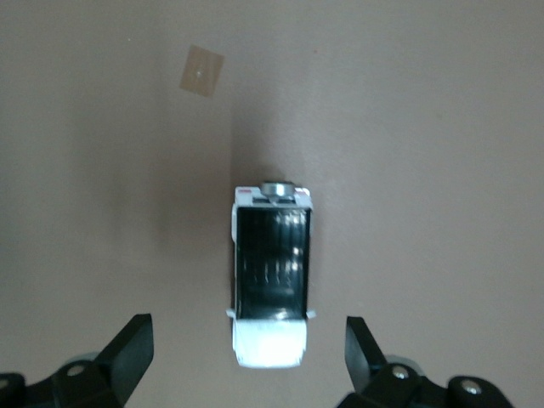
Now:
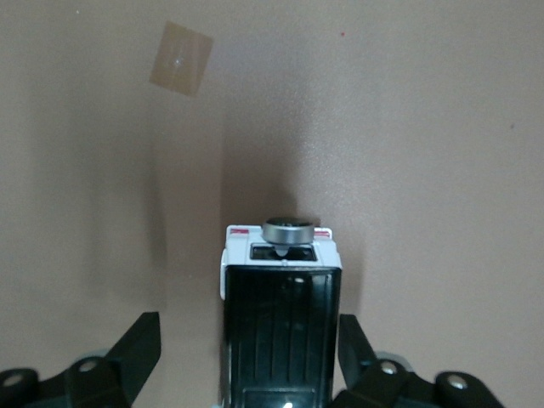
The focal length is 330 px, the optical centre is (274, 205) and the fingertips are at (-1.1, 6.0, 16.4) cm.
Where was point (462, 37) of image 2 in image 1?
[402, 53]
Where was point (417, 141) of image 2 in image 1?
[371, 127]
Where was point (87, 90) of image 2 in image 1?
[133, 95]
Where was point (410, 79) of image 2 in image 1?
[365, 83]
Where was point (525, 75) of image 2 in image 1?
[448, 79]
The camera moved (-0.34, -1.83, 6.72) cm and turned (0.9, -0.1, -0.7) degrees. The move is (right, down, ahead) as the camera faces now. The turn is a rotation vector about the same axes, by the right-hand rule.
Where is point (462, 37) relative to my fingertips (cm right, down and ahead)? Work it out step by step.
Same point in image 1: (402, 53)
Lens distortion: small
With the camera's turn undone = (402, 53) rotated by (-0.9, 0.1, 0.7) degrees = (404, 61)
Disparity in x = 404 - 462 = -58 px
Pixels from centre = 404 - 274 = 130 px
Depth = (focal length * move right - pixels from centre * move ahead) / disparity = (330 * (-0.34) - 130 * 6.72) / (-58) = (-112.2 - 873.6) / (-58) = -985.8 / (-58) = 17.0 cm
Right of the camera ~ 9.9 cm
Down from the camera ~ -8.8 cm
From the fingertips = (right, down, depth) - fingertips = (9.9, -8.8, 17.0) - (-1.1, 6.0, 16.4) = (11.0, -14.8, 0.6) cm
Is that point where the fingertips would close? no
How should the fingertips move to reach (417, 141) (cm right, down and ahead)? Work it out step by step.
Same point in image 1: (371, 127)
Lens distortion: small
With the camera's turn undone = (371, 127) rotated by (-0.9, 0.1, 0.7) degrees = (372, 134)
Disparity in x = 372 - 417 = -45 px
Pixels from centre = 372 - 274 = 98 px
Depth = (focal length * move right - pixels from centre * move ahead) / disparity = (330 * (-0.34) - 98 * 6.72) / (-45) = (-112.2 - 658.56) / (-45) = -770.76 / (-45) = 17.1 cm
Right of the camera = (x - centre x) * depth / focal length = (417 - 274) * 17.1 / 330 = 7.4 cm
Down from the camera = (y - centre y) * depth / focal length = (141 - 205) * 17.1 / 330 = -3.3 cm
From the fingertips = (right, down, depth) - fingertips = (7.4, -3.3, 17.1) - (-1.1, 6.0, 16.4) = (8.5, -9.3, 0.7) cm
Is that point where the fingertips would close? no
